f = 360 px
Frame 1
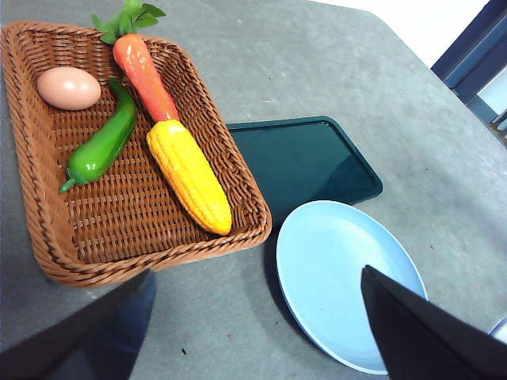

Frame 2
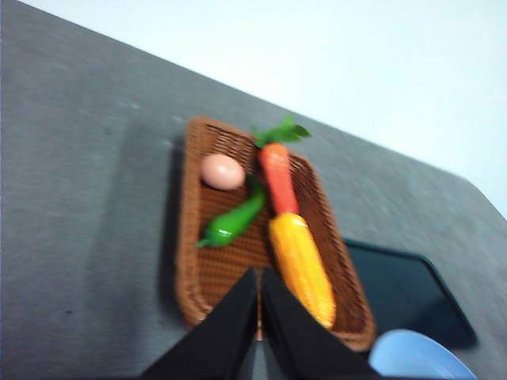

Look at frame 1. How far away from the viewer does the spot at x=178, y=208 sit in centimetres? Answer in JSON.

{"answer_cm": 37.4}

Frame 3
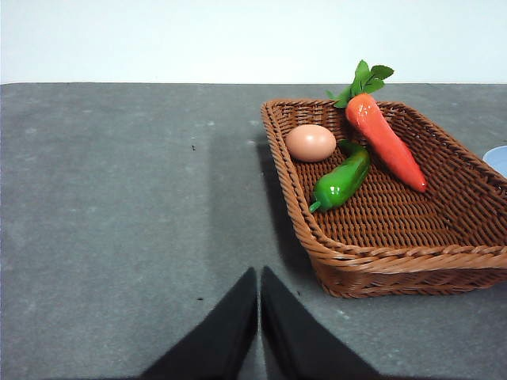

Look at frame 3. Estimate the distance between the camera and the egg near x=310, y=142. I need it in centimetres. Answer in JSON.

{"answer_cm": 40.5}

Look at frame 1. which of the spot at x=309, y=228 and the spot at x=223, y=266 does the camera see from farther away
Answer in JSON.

{"answer": "spot at x=309, y=228"}

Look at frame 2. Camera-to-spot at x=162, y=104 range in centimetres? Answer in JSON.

{"answer_cm": 56.7}

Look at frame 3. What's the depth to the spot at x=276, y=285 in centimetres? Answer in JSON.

{"answer_cm": 10.5}

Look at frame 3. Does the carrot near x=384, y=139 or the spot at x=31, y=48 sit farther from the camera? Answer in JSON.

{"answer": "spot at x=31, y=48"}

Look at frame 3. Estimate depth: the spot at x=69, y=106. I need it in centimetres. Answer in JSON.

{"answer_cm": 55.6}

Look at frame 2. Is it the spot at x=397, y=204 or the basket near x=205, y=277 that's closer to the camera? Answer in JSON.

{"answer": "basket near x=205, y=277"}

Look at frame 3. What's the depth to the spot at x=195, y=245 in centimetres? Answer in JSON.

{"answer_cm": 31.1}

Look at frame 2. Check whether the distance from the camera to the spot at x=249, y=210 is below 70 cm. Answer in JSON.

{"answer": true}

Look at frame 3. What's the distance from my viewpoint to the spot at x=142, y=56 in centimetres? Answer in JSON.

{"answer_cm": 64.9}

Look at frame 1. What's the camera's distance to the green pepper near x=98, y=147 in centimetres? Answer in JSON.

{"answer_cm": 33.8}

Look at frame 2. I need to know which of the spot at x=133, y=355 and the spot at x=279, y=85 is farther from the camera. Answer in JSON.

{"answer": "spot at x=279, y=85"}

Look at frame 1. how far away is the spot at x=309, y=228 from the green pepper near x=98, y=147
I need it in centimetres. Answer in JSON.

{"answer_cm": 25.1}

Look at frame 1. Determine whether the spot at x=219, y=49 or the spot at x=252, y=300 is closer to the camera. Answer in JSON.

{"answer": "spot at x=252, y=300"}

